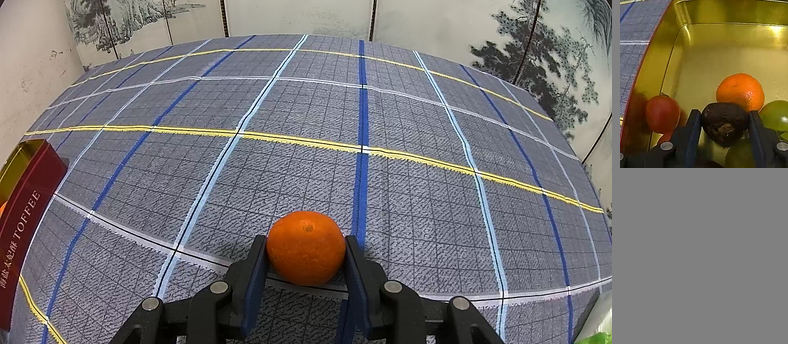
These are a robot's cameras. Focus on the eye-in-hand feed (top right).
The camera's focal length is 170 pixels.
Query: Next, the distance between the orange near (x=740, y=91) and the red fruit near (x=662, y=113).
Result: Approx. 67 millimeters.
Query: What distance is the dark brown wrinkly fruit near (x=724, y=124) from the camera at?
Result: Approx. 104 millimeters.
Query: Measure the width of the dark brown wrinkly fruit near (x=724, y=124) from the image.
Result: Approx. 33 millimeters.
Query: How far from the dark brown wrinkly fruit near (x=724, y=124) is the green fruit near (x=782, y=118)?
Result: Approx. 45 millimeters.
